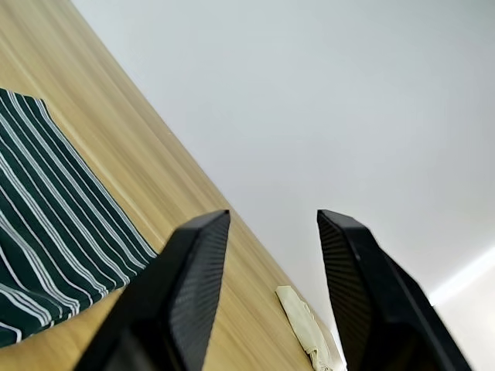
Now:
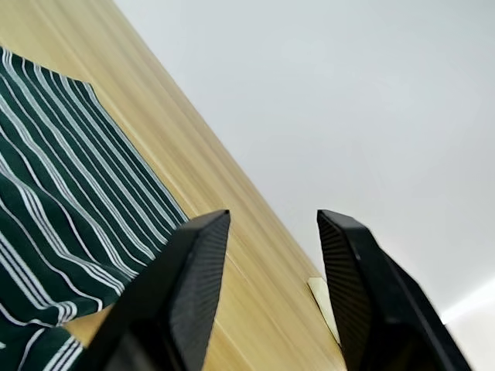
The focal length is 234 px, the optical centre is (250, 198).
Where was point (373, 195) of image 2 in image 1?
[336, 199]
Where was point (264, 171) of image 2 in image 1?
[231, 178]
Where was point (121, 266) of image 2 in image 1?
[52, 290]
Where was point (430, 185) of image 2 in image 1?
[387, 189]
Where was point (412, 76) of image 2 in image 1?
[367, 86]
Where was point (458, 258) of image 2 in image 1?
[416, 256]
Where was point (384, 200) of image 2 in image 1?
[346, 204]
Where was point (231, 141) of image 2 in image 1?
[197, 149]
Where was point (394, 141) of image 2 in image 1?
[353, 148]
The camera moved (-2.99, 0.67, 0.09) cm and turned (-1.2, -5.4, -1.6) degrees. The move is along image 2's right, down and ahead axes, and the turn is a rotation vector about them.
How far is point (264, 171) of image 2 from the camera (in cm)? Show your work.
Same point in image 1: (231, 178)
Lens distortion: small
Without the rotation = (231, 178) rotated by (1.2, 5.4, 1.6) degrees = (254, 173)
Disparity in x = 254 - 264 = -10 px
Pixels from centre = 254 - 250 = 4 px
Depth = (focal length * move right - pixels from centre * move ahead) / disparity = (234 * (-2.99) - 4 * 0.09) / (-10) = (-699.66 - 0.36) / (-10) = -700.02 / (-10) = 70.0 cm
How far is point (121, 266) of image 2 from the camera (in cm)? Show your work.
Same point in image 1: (52, 290)
Lens distortion: small
Without the rotation = (52, 290) rotated by (1.2, 5.4, 1.6) degrees = (86, 273)
Disparity in x = 86 - 121 = -35 px
Pixels from centre = 86 - 250 = -164 px
Depth = (focal length * move right - pixels from centre * move ahead) / disparity = (234 * (-2.99) - (-164) * 0.09) / (-35) = (-699.66 - (-14.76)) / (-35) = -684.9 / (-35) = 19.6 cm
